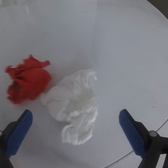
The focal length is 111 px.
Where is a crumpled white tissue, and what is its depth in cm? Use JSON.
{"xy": [77, 103], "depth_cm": 13.9}
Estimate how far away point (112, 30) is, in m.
0.23
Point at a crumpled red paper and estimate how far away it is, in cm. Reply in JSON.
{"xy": [28, 81], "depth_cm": 15.5}
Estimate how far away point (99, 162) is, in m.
0.13
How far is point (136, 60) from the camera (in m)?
0.19
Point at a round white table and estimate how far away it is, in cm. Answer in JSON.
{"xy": [129, 42], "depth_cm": 21.2}
